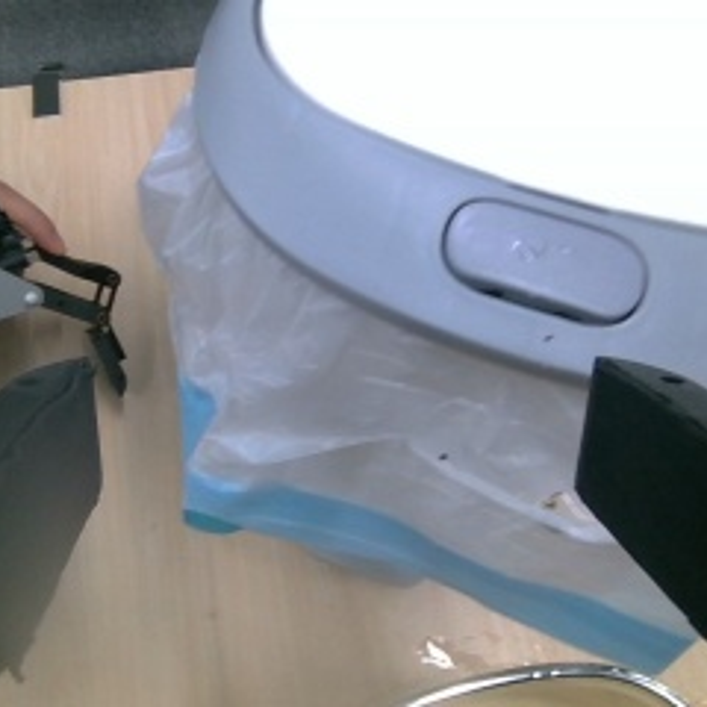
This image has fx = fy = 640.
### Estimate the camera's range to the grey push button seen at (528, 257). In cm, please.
13.1 cm

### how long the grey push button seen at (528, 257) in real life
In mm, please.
41 mm

